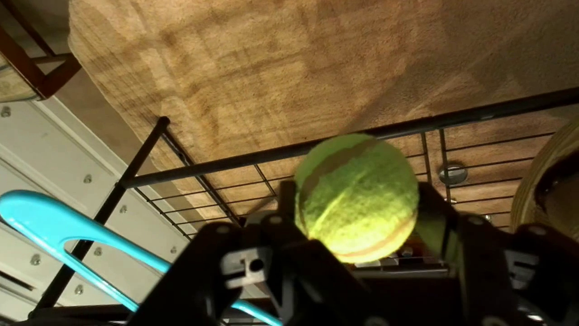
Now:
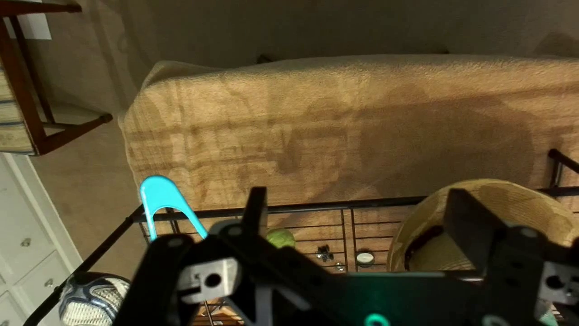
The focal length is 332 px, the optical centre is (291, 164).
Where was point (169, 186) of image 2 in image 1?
[49, 210]
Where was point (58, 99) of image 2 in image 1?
[50, 25]
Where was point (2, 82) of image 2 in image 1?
out of view
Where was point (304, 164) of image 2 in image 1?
[346, 57]
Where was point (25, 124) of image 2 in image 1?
[13, 67]
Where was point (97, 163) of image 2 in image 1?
hidden
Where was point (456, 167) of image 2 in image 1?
out of view
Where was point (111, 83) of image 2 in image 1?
out of view
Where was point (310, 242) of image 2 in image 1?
hidden
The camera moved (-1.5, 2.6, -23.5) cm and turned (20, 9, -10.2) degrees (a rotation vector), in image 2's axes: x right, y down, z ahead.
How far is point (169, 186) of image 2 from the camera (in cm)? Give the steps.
Same point in image 1: (49, 210)
Lens distortion: small
Corrected for the turn = (49, 210) rotated by (-20, -9, 10.2) degrees = (-92, 293)
Shift in x = -92 − 169 = -261 px
Pixels from centre = -92 − 291 = -383 px
Depth = (focal length × move right − pixels from centre × move ahead) / shift = (332 × (-1.5) − (-383) × (-23.5)) / (-261) = (-498 − 9000.5) / (-261) = -9498.5 / (-261) = 36.4 cm
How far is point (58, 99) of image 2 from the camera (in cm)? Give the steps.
Same point in image 1: (50, 25)
Lens distortion: small
Corrected for the turn = (50, 25) rotated by (-20, -9, 10.2) degrees = (13, 94)
Shift in x = 13 − 58 = -45 px
Pixels from centre = 13 − 291 = -278 px
Depth = (focal length × move right − pixels from centre × move ahead) / shift = (332 × (-1.5) − (-278) × (-23.5)) / (-45) = (-498 − 6533) / (-45) = -7031 / (-45) = 156.2 cm
